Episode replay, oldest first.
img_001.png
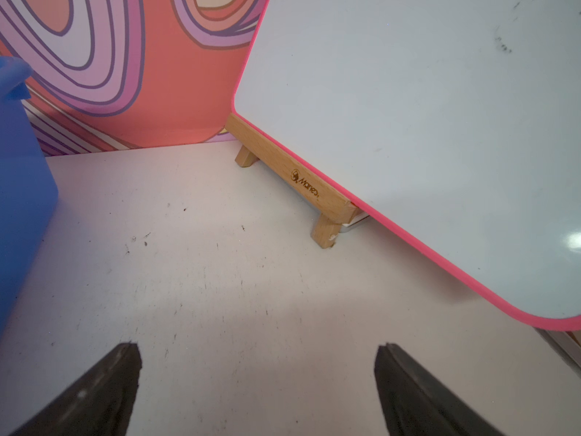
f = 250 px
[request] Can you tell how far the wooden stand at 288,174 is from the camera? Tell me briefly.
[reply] Depth: 9.7 inches.
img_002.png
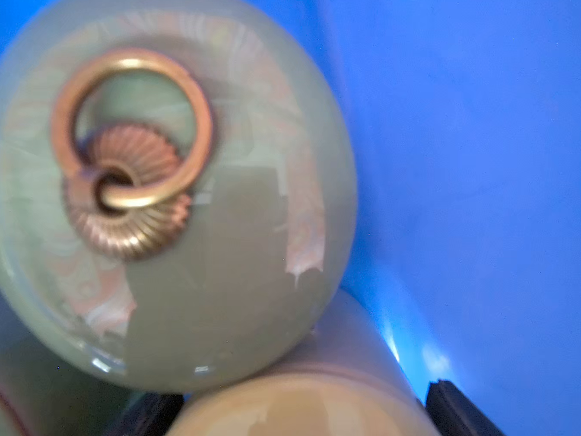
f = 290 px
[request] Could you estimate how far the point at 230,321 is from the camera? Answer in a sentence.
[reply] I'd estimate 2.5 inches.
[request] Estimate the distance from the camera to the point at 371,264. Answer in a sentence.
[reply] The camera is 5.7 inches from the point at 371,264.
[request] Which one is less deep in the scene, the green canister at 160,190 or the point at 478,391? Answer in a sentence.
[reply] The green canister at 160,190 is closer to the camera.
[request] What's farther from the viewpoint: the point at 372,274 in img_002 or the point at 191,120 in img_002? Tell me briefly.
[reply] the point at 372,274 in img_002
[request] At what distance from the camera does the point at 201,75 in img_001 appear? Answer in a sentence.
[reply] It's 14.0 inches away.
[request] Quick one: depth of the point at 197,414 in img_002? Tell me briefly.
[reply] Around 2.5 inches.
